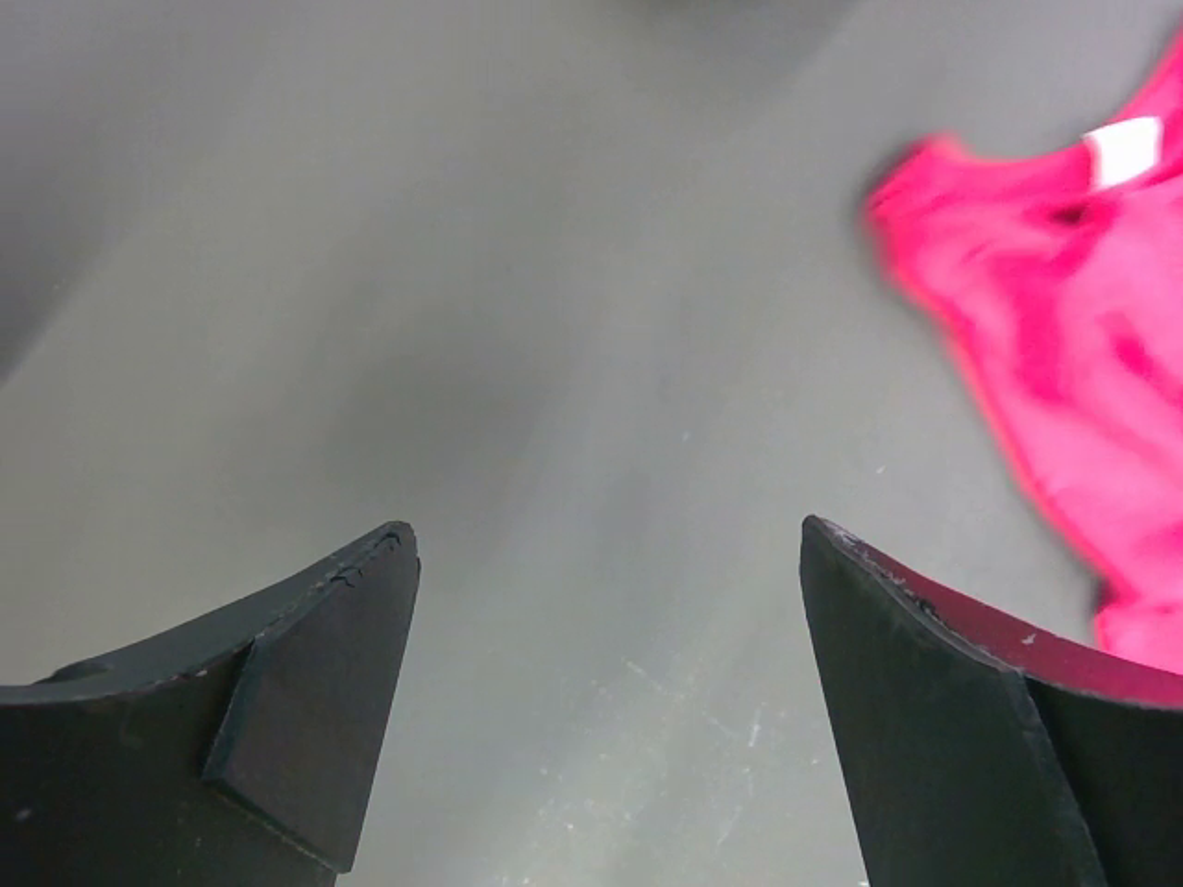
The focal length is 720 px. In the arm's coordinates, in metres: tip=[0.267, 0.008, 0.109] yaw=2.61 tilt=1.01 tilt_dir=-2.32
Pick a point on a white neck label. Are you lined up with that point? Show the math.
White neck label: pixel (1128, 146)
Spot straight below the gripper: (519, 530)
Error right in the image ≈ 0.263 m
Error up in the image ≈ 0.164 m
Image right, in the arm's axes = (cos(yaw), sin(yaw)) = (cos(2.61), sin(2.61)) = (-0.862, 0.507)
Image up, in the arm's axes = (-sin(yaw), cos(yaw)) = (-0.507, -0.862)
Move = error right × image right + error up × image up = 0.263 × (-0.862, 0.507) + 0.164 × (-0.507, -0.862) = (-0.310, -0.008) m
New position = tip + move = (0.267, 0.008) + (-0.310, -0.008) = (-0.043, 0.000) m
Distance to move = √((-0.310)² + (-0.008)²) = 0.310 m
Lined up (within 0.02 m)? 0.310 ≥ 0.02, so no
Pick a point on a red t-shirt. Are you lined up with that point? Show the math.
Red t-shirt: pixel (1045, 267)
Spot straight below the gripper: (519, 530)
Error right in the image ≈ 0.223 m
Error up in the image ≈ 0.109 m
Image right, in the arm's axes = (cos(yaw), sin(yaw)) = (cos(2.61), sin(2.61)) = (-0.862, 0.507)
Image up, in the arm's axes = (-sin(yaw), cos(yaw)) = (-0.507, -0.862)
Move = error right × image right + error up × image up = 0.223 × (-0.862, 0.507) + 0.109 × (-0.507, -0.862) = (-0.247, 0.019) m
New position = tip + move = (0.267, 0.008) + (-0.247, 0.019) = (0.020, 0.027) m
Distance to move = √((-0.247)² + 0.019²) = 0.248 m
Lined up (within 0.02 m)? 0.248 ≥ 0.02, so no
